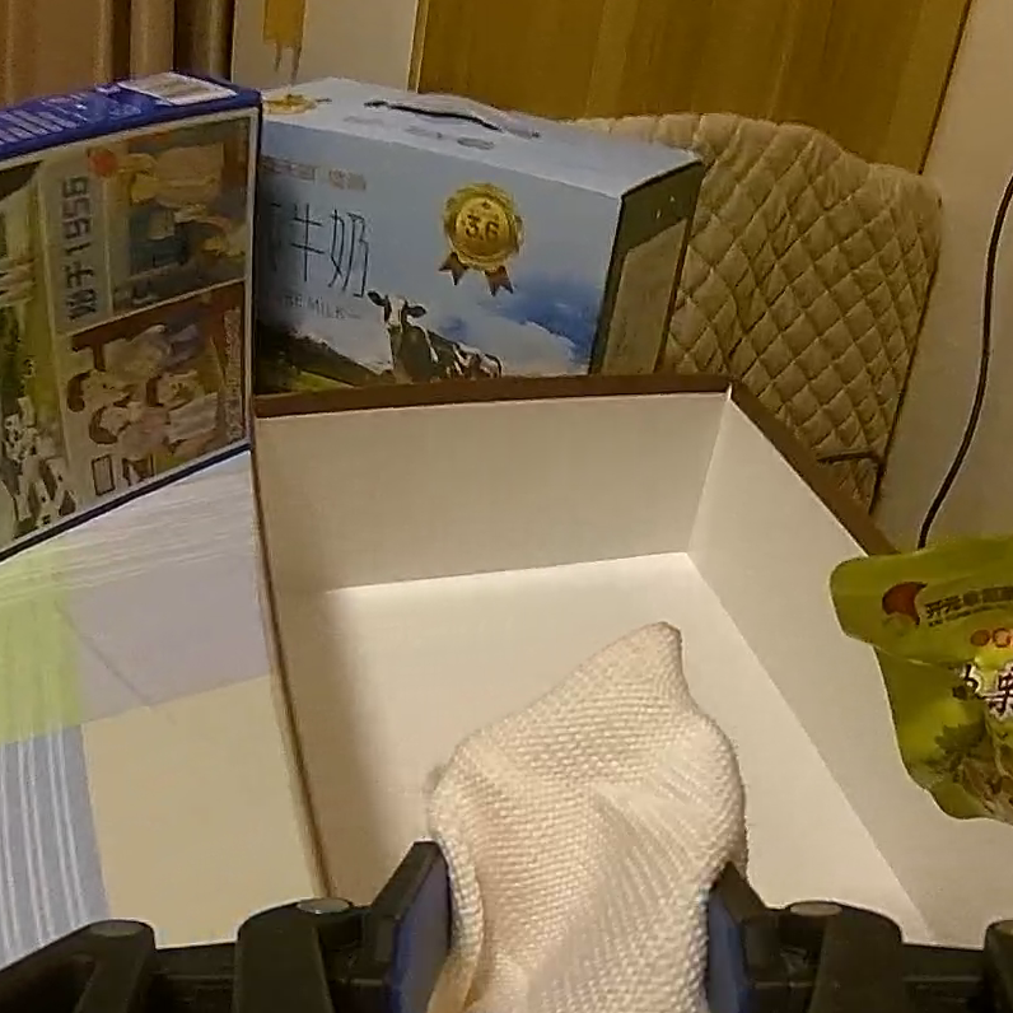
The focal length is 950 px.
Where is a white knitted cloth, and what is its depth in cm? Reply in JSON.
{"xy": [586, 818], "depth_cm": 14.0}
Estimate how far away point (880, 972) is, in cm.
8.6
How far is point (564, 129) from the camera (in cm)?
49.4
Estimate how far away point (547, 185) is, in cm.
42.7
